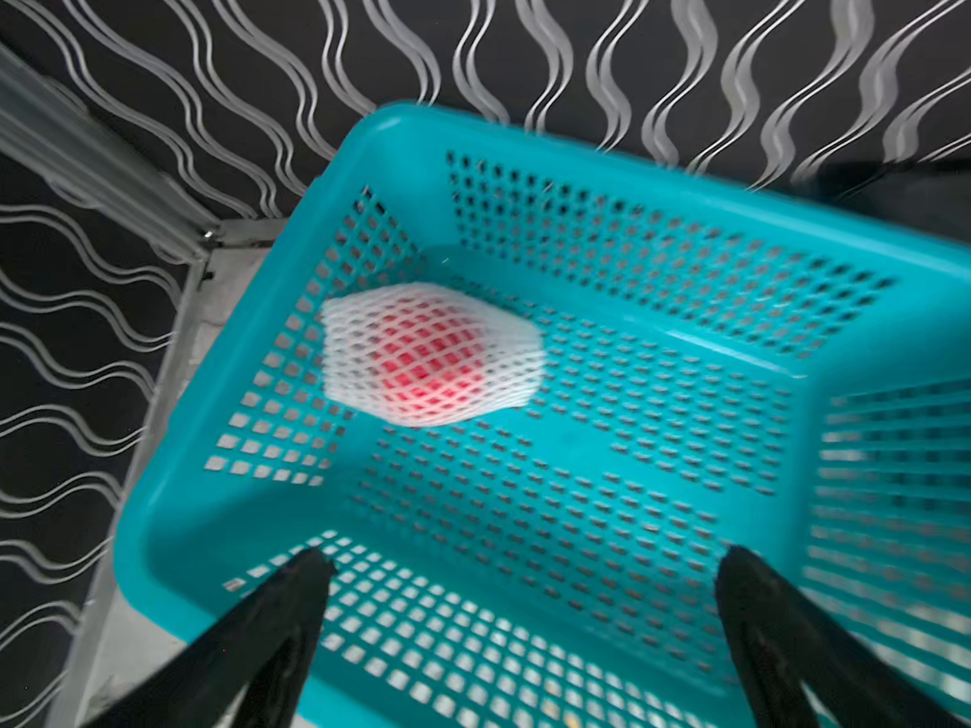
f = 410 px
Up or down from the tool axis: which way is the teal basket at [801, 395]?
Down
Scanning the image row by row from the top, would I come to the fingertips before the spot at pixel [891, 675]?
Yep
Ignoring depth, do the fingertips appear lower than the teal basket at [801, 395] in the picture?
Yep
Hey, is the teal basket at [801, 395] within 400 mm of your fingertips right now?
Yep
